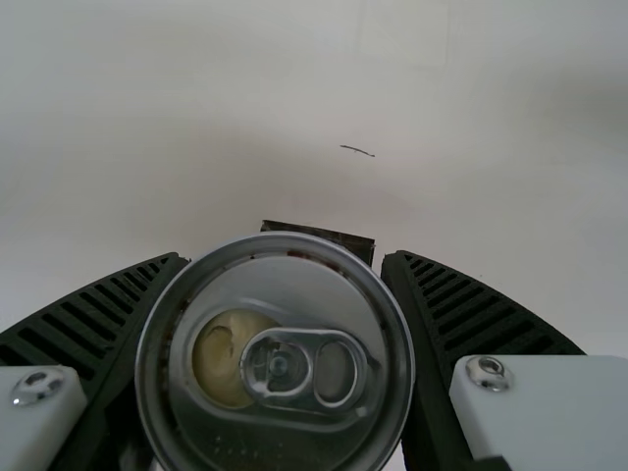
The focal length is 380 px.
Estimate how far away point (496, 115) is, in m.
0.256
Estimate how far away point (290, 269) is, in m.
0.092
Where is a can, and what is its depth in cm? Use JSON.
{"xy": [276, 362], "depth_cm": 8.4}
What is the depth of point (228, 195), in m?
0.237
